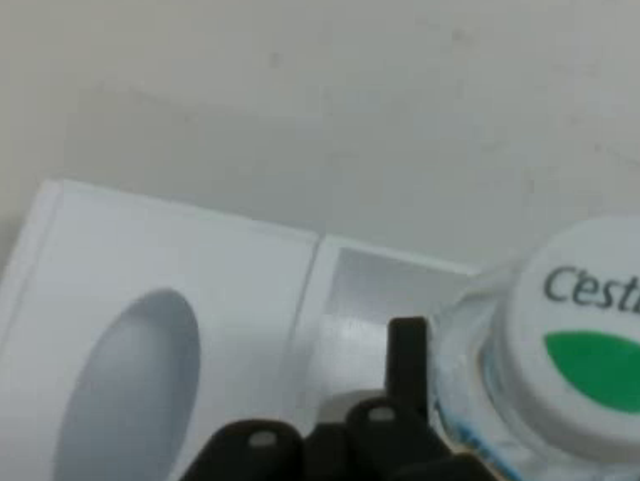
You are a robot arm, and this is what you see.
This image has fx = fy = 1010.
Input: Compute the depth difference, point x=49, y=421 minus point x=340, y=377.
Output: Around -71 mm.
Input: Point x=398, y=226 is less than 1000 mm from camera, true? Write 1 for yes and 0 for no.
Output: 1
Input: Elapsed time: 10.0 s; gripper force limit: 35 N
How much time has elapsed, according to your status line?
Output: 10.0 s
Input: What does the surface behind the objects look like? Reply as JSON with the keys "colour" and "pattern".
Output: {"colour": "off-white", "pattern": "plain"}
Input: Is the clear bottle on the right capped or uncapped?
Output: The bottle is capped.
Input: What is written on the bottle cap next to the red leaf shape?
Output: The leaf shape is green; the text starts "C'est".
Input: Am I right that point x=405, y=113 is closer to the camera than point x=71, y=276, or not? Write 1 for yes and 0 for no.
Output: 0
